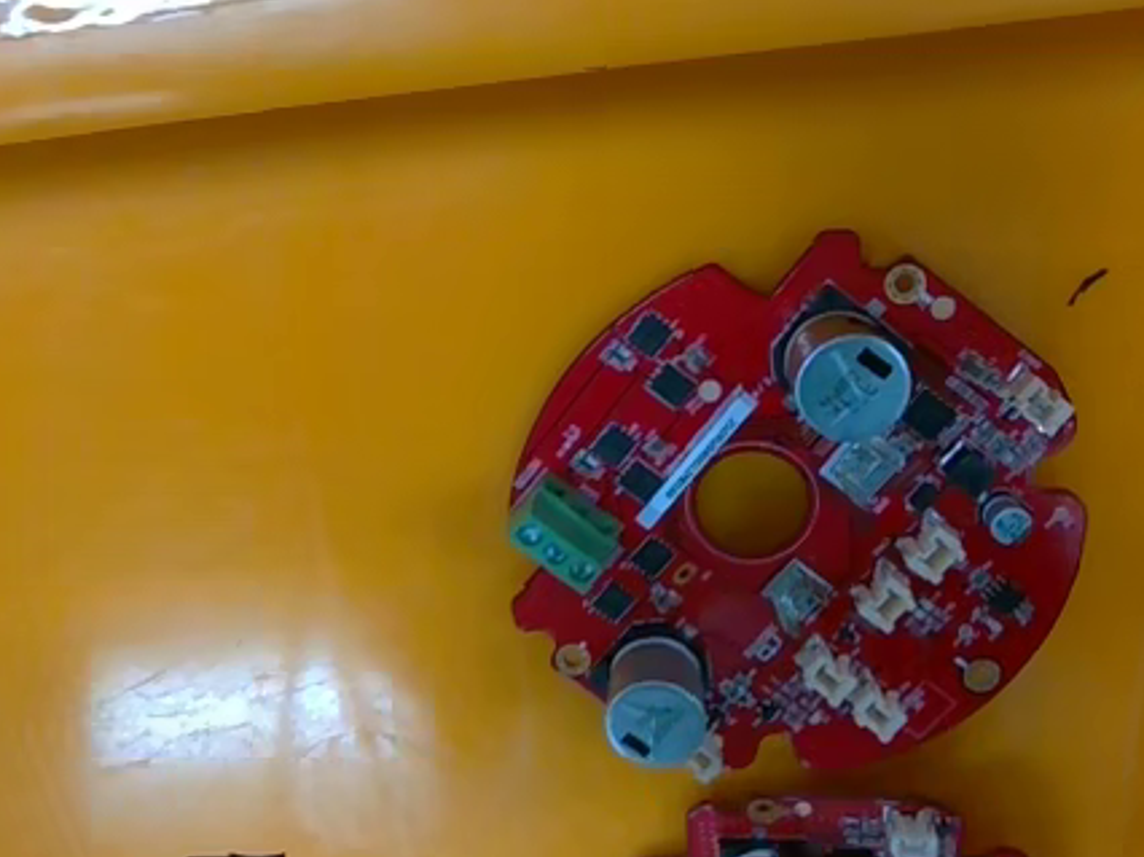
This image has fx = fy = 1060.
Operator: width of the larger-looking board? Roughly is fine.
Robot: Best guess: 0.09 m.
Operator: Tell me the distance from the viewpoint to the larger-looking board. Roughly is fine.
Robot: About 0.18 m from the camera.
